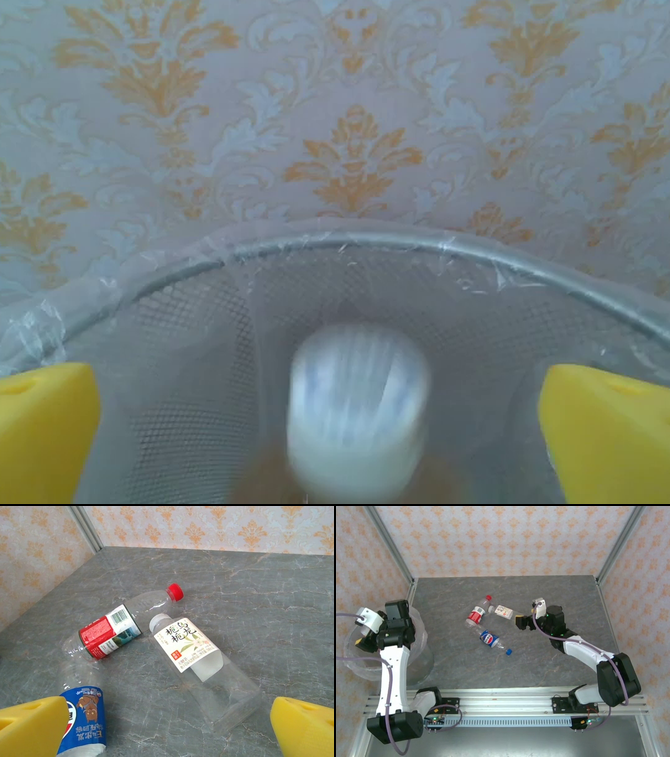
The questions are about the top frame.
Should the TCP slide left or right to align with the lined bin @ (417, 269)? right
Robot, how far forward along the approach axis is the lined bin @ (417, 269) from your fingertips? 85 mm
